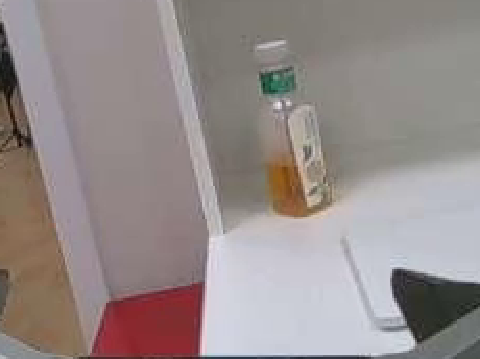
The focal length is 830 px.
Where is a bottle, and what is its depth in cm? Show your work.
Pixel: (289, 122)
Edges: (270, 41), (305, 215)
Apparent size = √((305 - 270)² + (215 - 41)²) = 177 px
Actual size ≈ 20.3 cm
Depth = focal length × actual size / apparent size = 830 × 20.3 / 177 = 95.2 cm
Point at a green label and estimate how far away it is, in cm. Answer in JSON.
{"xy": [274, 84], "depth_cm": 90.4}
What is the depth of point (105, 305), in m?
1.192
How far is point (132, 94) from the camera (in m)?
1.139
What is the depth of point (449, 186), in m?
0.923
